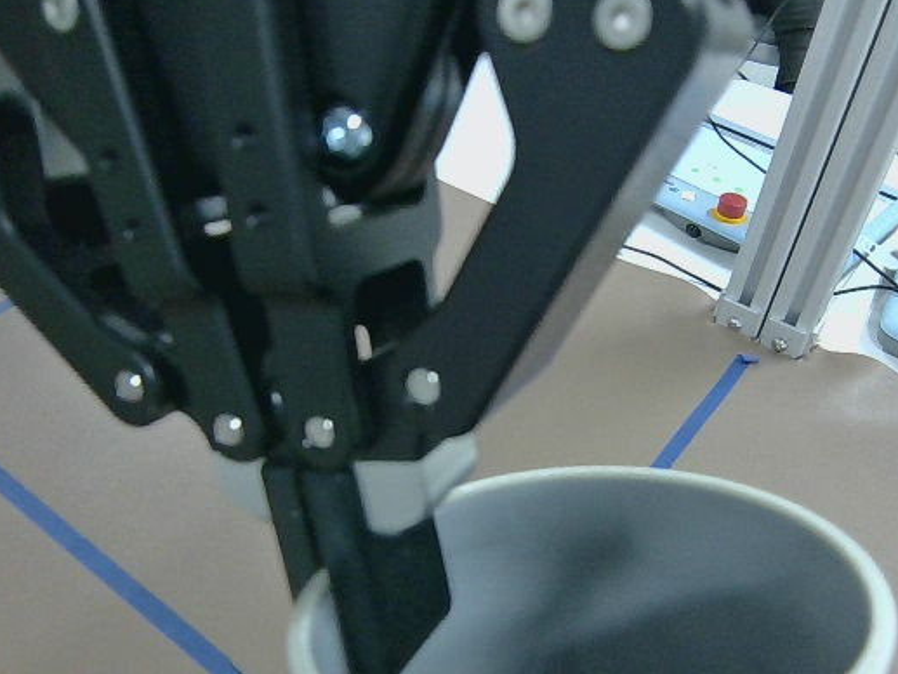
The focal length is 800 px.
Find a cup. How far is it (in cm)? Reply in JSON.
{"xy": [662, 640], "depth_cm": 15.3}
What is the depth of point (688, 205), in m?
0.830
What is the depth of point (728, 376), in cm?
52.6
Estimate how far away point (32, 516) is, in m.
0.400
